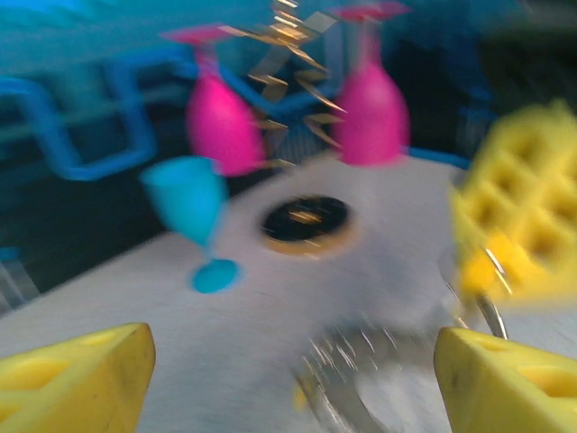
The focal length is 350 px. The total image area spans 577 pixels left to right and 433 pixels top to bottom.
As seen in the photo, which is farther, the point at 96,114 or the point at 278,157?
the point at 278,157

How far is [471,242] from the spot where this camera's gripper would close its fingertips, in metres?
0.071

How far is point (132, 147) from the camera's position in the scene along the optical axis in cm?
55.3

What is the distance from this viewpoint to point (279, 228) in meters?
0.557

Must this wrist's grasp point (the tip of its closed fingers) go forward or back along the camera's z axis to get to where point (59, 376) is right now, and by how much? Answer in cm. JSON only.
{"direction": "back", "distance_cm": 2.6}

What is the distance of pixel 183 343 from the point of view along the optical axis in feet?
1.339

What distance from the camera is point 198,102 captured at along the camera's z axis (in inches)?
17.23

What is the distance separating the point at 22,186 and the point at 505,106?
1.830 ft

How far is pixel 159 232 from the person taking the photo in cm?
62.3

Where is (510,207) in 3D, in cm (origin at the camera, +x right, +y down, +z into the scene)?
(7.1, -0.3, 11.2)

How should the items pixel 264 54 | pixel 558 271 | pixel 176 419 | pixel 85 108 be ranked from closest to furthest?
pixel 558 271, pixel 176 419, pixel 85 108, pixel 264 54

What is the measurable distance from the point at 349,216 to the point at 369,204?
85mm

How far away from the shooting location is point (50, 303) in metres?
0.504

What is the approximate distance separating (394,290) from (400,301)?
0.021 metres

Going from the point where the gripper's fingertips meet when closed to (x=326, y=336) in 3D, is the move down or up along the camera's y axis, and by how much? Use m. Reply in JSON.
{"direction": "down", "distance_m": 0.099}

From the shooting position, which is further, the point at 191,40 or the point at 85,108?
the point at 85,108

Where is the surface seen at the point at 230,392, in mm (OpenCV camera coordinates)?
(-58, 175, 345)

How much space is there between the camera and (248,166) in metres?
0.472

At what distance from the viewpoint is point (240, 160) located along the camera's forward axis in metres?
0.461

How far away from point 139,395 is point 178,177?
1.280ft

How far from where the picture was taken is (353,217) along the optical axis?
0.560m

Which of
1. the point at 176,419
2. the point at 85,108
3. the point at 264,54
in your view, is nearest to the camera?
the point at 176,419

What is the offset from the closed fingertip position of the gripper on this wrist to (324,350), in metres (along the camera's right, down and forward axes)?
(0.036, 0.107, 0.276)

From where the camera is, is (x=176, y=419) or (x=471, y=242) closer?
(x=471, y=242)

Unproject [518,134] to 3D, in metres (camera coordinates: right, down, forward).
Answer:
(0.076, -0.027, 0.114)

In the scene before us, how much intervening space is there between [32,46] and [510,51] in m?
0.533

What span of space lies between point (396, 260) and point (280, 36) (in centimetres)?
48.3
